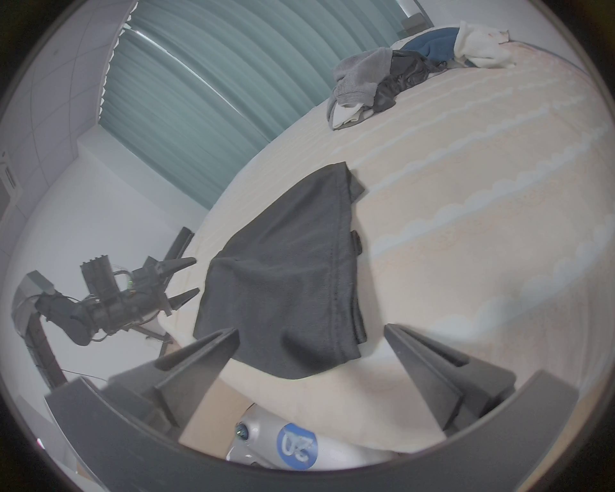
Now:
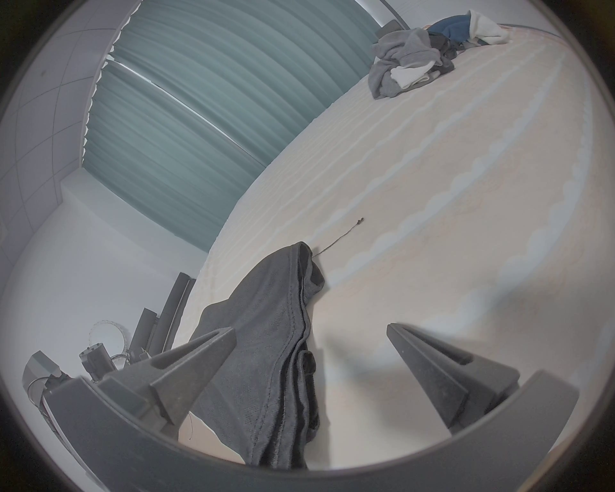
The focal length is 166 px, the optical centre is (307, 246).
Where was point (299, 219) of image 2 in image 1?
[237, 227]
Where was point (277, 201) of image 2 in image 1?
[241, 201]
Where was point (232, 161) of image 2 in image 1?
[239, 132]
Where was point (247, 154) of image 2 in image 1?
[253, 127]
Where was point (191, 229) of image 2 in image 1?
[197, 188]
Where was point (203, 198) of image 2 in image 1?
[210, 162]
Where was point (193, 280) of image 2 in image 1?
[193, 234]
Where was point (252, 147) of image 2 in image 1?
[258, 121]
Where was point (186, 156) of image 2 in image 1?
[197, 123]
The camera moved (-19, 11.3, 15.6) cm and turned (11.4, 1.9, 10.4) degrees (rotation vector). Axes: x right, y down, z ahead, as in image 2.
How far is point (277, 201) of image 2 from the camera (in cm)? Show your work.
In image 1: (241, 201)
Lens distortion: small
With the camera's turn undone = (241, 201) rotated by (-11.4, -1.9, -10.4) degrees = (232, 247)
Disparity in y = 247 - 201 = 46 px
Pixels from centre = 247 - 246 = 1 px
Depth = (focal length * move down - pixels from centre * move ahead) / disparity = (166 * 11.3 - 1 * 15.6) / 46 = (1875.8 - 15.6) / 46 = 1860.2 / 46 = 40.4 cm
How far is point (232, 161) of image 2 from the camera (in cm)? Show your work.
In image 1: (239, 132)
Lens distortion: too large to triangulate
Depth ~ 145.7 cm
